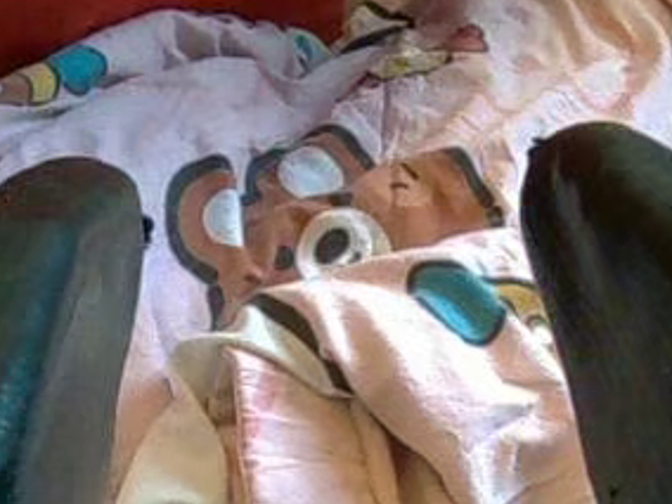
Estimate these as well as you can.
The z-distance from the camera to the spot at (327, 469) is 37cm.
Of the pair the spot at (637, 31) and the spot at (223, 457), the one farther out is the spot at (637, 31).
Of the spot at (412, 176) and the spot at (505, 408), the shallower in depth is the spot at (505, 408).
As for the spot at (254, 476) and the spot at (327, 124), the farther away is the spot at (327, 124).
